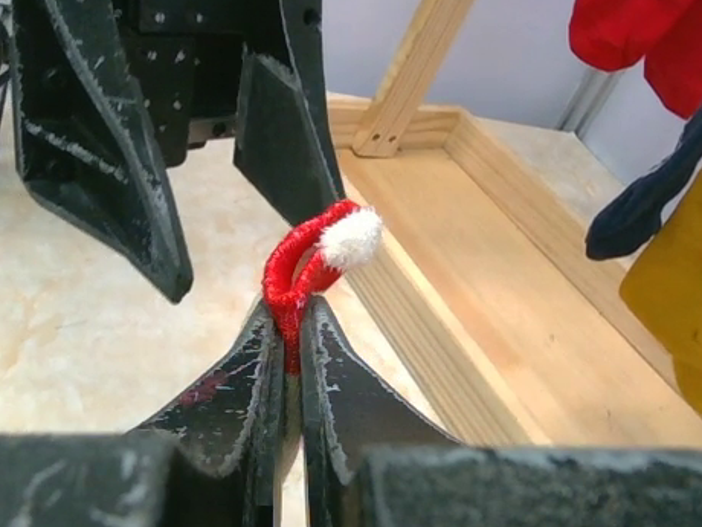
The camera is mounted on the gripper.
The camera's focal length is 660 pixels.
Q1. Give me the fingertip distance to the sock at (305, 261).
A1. 1.2 centimeters

